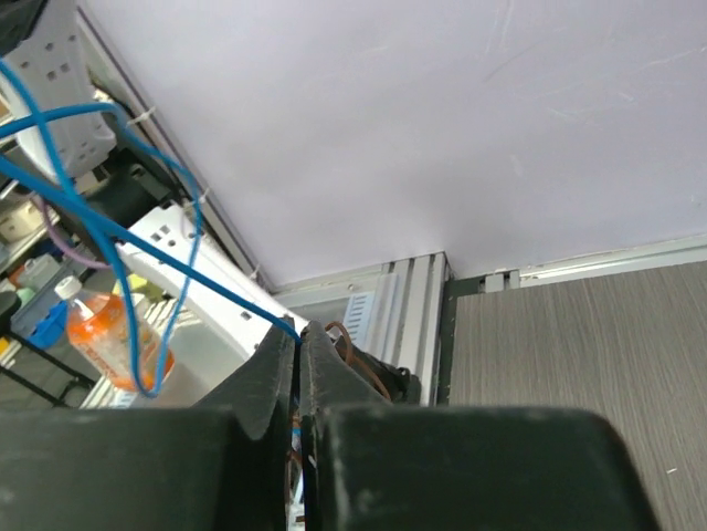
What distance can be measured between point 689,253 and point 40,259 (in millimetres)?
3987

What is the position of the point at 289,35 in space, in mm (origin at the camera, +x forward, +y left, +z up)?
(528, 72, 255)

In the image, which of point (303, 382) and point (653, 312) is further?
point (653, 312)

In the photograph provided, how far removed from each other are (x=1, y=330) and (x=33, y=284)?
5.659 ft

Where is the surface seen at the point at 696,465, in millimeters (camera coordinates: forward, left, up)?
(363, -244, -143)

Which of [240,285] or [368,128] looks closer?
[240,285]

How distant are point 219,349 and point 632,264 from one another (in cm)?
54.1

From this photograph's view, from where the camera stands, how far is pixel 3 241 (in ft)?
10.911

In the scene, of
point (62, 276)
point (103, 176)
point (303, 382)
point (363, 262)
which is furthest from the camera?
point (62, 276)

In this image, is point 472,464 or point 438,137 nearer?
point 472,464

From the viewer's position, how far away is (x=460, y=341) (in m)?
0.542

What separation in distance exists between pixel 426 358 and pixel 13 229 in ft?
12.880

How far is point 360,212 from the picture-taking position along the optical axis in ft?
2.171

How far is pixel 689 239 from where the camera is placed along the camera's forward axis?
0.559m

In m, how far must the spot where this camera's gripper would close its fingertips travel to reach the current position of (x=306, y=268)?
0.607

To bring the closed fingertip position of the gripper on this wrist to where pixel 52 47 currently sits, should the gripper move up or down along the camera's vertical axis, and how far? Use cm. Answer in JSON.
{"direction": "up", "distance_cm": 15.6}

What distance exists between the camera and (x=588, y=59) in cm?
49.0

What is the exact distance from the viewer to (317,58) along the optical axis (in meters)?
0.538

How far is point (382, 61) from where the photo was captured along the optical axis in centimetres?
52.8

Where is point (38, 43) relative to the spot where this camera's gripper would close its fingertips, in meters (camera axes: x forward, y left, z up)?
(0.120, 0.170, 0.153)

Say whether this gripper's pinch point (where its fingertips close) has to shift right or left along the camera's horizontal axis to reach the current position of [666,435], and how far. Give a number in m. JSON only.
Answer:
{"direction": "right", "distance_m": 0.257}

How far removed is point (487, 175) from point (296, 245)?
0.291m

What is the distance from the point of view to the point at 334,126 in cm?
58.8

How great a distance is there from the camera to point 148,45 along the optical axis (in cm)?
56.5

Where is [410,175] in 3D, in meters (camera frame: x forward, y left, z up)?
(0.610, -0.069, 0.113)

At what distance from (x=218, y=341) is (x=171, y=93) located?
364 mm

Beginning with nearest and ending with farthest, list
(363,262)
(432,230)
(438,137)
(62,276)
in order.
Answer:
(438,137)
(432,230)
(363,262)
(62,276)
